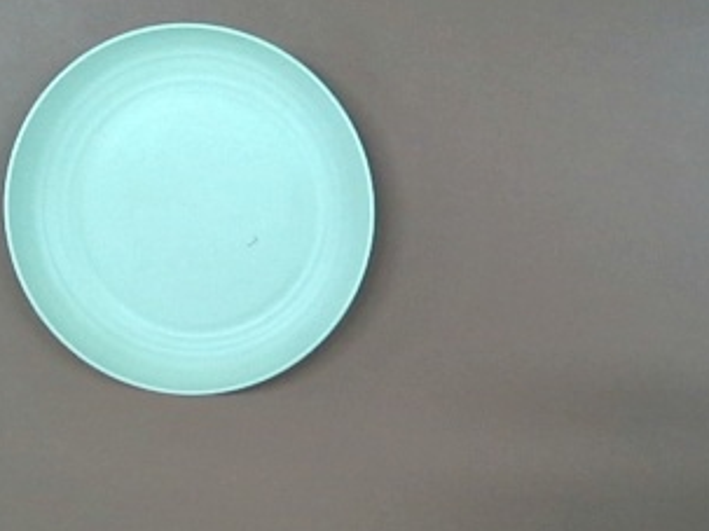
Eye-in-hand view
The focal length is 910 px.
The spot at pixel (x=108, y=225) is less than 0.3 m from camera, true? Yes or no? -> no
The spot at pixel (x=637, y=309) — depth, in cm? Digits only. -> 58.8
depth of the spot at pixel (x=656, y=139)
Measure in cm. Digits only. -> 57.7
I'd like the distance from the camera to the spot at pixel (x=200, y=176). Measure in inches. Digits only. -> 22.4
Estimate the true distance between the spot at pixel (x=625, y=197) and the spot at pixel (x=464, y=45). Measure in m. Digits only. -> 0.140
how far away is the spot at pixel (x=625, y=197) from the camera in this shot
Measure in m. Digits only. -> 0.580
